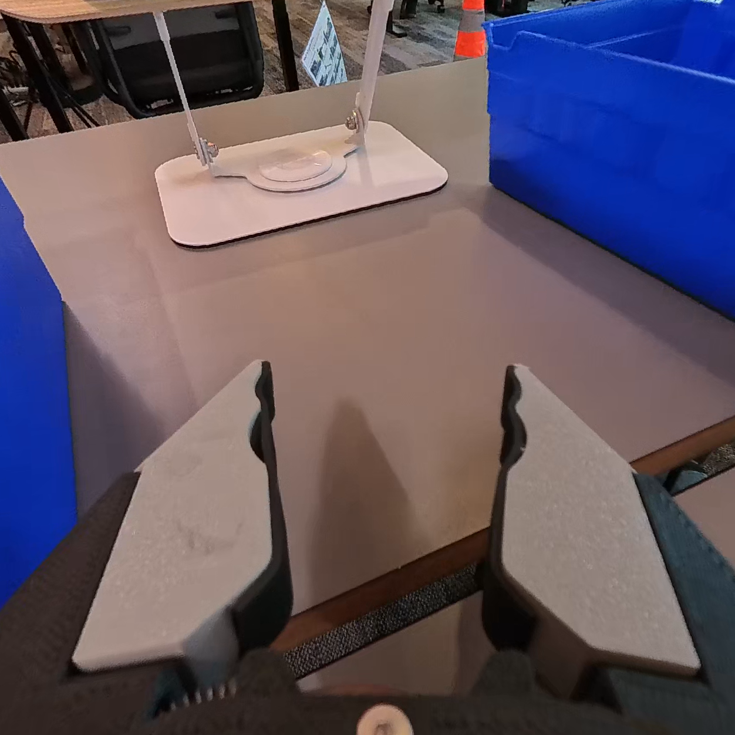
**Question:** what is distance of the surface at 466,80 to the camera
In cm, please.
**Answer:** 59.2 centimeters

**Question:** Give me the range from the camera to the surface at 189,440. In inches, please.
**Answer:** 3.9 inches

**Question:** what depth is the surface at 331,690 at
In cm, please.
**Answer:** 14.7 centimeters

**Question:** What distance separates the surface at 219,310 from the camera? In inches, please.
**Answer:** 11.8 inches

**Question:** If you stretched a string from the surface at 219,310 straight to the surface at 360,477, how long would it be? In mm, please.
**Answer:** 153 millimeters

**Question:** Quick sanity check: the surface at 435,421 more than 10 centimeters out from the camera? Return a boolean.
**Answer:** true

